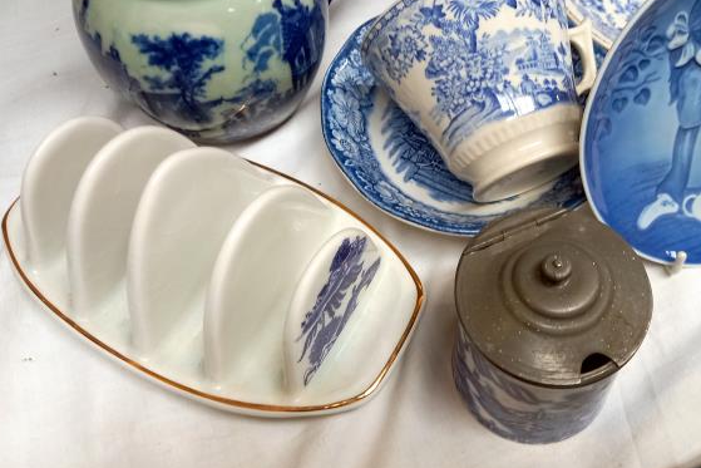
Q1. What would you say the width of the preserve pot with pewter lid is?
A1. 63 mm

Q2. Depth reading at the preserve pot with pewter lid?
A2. 307 mm

